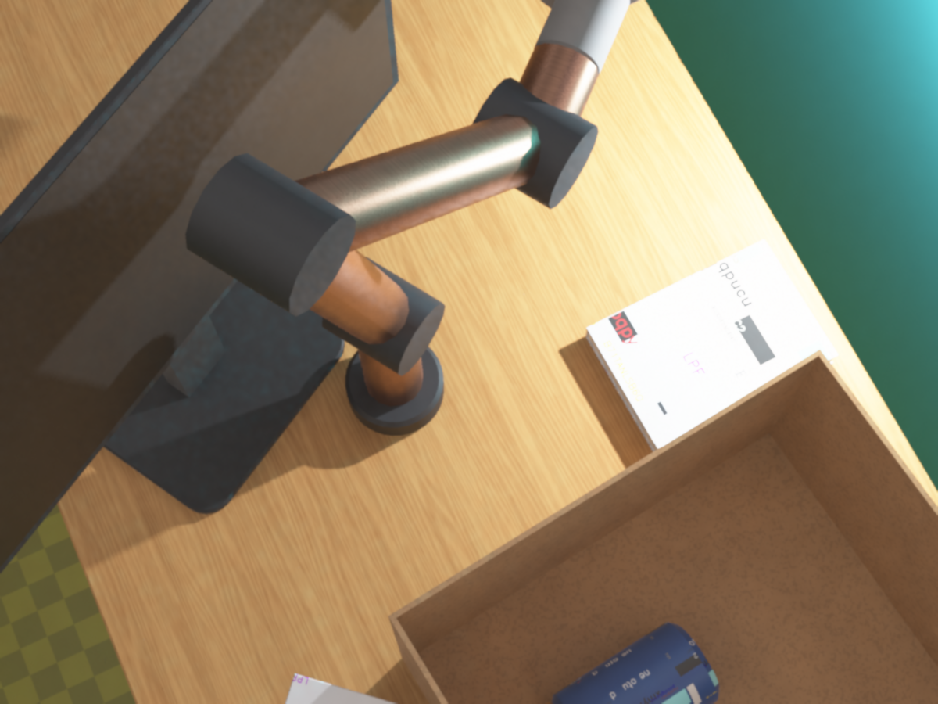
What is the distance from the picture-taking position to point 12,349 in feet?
3.391

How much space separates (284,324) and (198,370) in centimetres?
9.6

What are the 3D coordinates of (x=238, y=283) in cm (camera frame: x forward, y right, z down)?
(145.4, -22.0, -6.5)

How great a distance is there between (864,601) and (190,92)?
74.5 centimetres

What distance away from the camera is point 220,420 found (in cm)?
140.9

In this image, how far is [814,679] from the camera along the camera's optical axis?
1334 mm

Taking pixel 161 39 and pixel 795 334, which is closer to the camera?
pixel 161 39

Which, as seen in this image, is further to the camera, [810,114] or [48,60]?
[810,114]

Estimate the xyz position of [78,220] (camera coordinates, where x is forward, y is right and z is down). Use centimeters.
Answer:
(101.1, -26.0, -8.8)

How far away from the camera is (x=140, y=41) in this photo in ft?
5.101

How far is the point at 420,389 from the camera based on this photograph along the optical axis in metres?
1.390

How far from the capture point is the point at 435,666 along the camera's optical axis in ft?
4.396

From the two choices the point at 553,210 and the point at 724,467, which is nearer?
the point at 724,467

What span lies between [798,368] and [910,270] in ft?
2.307

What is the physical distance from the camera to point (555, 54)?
111.6 centimetres

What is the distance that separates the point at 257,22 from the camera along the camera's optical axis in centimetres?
107.3

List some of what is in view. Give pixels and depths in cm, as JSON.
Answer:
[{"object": "book", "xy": [706, 342], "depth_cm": 141.8}]

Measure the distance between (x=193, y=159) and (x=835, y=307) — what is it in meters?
1.228
